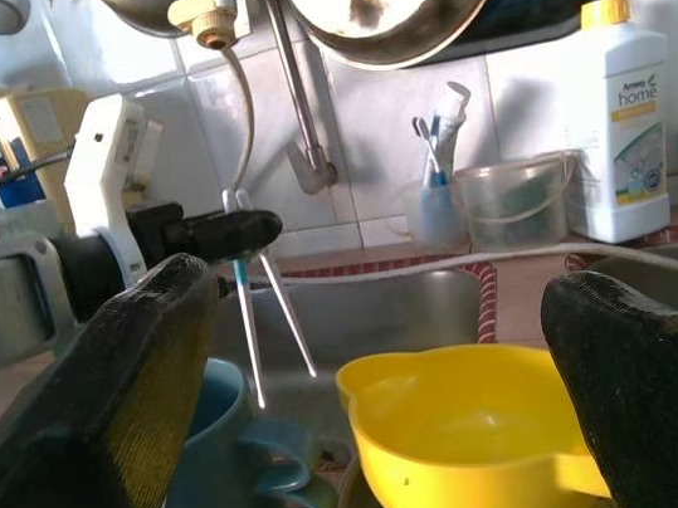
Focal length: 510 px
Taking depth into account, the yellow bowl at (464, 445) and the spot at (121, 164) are 0.22m apart.
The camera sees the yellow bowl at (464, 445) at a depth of 0.24m.
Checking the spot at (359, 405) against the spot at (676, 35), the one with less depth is the spot at (359, 405).
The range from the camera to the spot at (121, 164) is 0.25m.
